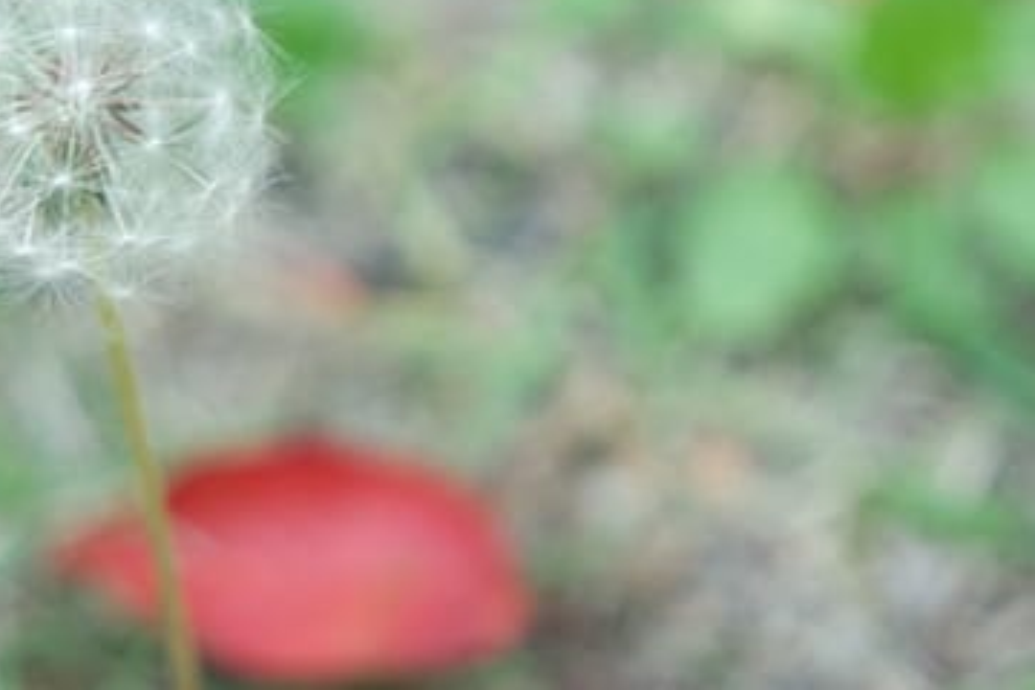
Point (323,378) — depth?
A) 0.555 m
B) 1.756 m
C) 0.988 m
A)
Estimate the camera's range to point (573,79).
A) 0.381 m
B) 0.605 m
B)
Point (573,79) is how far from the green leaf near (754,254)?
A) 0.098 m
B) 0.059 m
B)
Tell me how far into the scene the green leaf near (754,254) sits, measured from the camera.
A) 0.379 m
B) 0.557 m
B)
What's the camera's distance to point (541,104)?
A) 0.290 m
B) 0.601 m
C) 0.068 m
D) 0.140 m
B)
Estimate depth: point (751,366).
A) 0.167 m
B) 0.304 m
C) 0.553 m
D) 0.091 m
C)
